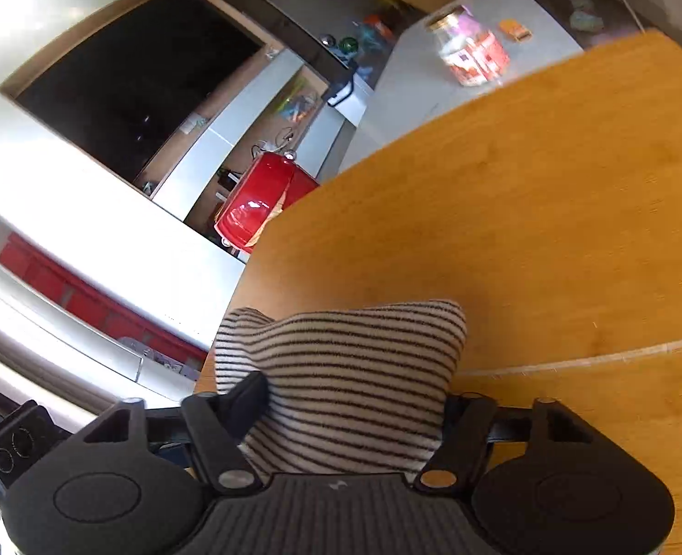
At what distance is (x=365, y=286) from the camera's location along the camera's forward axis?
0.25 meters

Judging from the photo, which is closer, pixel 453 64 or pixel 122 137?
pixel 453 64

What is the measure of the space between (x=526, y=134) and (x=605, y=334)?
0.16 m

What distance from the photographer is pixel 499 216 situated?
0.19 m

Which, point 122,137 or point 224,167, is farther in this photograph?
point 224,167

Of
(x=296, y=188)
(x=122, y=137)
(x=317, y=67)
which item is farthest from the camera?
(x=317, y=67)

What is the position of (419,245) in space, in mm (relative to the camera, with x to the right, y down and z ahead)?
(53, -22, 231)

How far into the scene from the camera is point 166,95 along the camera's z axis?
1.66 m

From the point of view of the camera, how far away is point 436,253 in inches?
8.43

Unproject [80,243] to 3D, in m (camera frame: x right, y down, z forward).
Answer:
(-1.200, -0.179, 1.251)

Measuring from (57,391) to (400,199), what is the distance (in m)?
1.32

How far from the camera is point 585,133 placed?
0.538 ft

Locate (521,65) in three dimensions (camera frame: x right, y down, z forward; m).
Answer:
(0.317, -0.380, 0.461)

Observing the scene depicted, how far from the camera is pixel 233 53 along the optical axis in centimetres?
200.8

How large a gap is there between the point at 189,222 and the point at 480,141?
5.919 ft

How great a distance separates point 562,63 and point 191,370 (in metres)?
1.82

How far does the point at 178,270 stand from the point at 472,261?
5.205 ft

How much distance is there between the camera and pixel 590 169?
152 mm

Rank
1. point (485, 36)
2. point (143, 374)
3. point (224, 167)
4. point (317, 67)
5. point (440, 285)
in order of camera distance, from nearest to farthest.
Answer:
1. point (440, 285)
2. point (485, 36)
3. point (143, 374)
4. point (224, 167)
5. point (317, 67)

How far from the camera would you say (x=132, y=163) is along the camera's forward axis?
149.5 cm

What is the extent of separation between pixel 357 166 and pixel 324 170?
191.6 centimetres

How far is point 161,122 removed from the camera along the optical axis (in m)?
1.64

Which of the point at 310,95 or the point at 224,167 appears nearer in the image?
the point at 224,167
